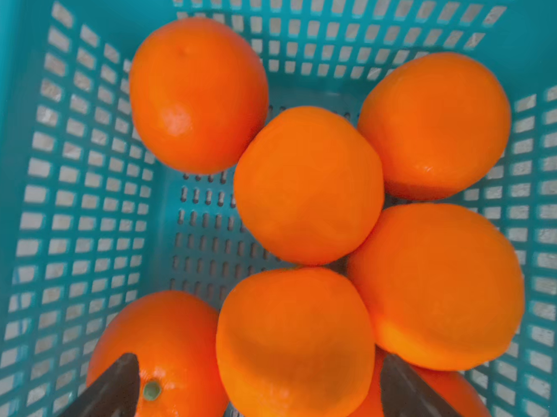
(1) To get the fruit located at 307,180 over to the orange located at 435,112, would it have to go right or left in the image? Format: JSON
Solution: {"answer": "right"}
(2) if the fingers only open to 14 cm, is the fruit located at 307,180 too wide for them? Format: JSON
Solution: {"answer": false}
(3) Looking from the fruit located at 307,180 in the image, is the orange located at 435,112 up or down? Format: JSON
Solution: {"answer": "up"}
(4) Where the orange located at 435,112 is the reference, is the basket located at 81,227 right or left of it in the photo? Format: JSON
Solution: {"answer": "left"}
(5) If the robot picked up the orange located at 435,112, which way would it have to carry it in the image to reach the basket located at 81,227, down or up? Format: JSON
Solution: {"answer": "down"}
